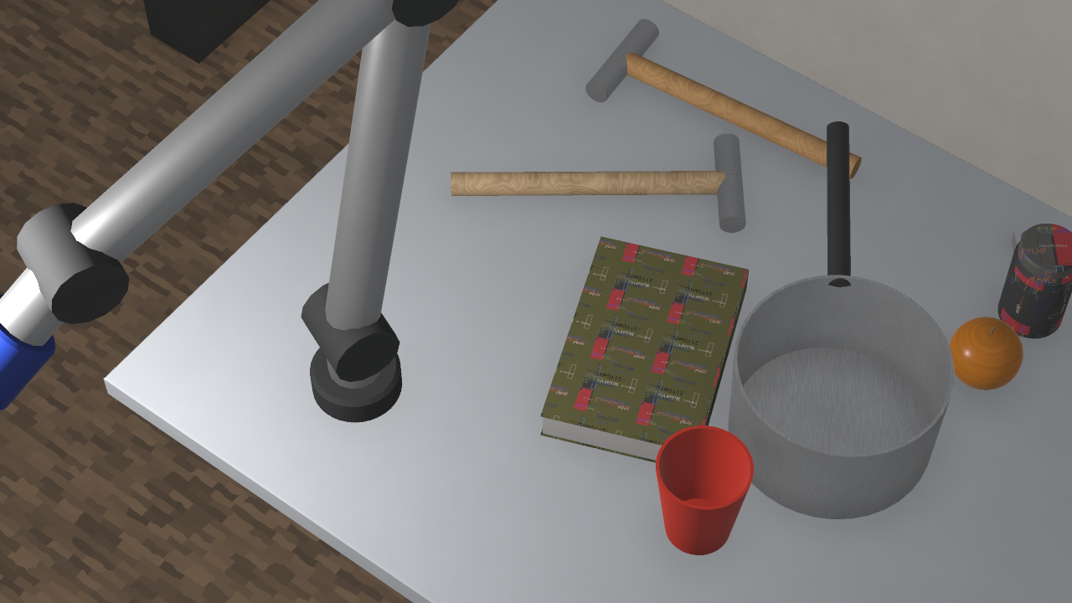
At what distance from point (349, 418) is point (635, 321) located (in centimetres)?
29.1

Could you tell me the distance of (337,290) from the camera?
190.2 cm

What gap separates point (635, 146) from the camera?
2.225 metres

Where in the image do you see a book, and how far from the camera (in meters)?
(643, 349), 2.032 meters

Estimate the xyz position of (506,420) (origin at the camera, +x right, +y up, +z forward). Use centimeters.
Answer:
(-2.8, -11.4, 202.6)

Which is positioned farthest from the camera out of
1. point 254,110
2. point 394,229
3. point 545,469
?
point 545,469

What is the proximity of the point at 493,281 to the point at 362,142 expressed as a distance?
39.1cm

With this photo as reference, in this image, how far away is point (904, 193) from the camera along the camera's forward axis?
2188mm

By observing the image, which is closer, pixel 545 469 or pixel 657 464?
pixel 657 464

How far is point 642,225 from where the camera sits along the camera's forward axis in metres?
2.163

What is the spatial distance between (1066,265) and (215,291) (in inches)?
32.65

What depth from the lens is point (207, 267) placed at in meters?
3.159

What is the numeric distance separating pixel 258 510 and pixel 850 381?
3.698 ft

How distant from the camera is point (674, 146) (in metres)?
2.225

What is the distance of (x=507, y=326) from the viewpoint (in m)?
2.090

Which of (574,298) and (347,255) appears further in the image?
(574,298)

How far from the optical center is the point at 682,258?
2097 millimetres

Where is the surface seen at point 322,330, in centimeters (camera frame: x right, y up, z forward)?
(-19.6, -2.7, 194.8)
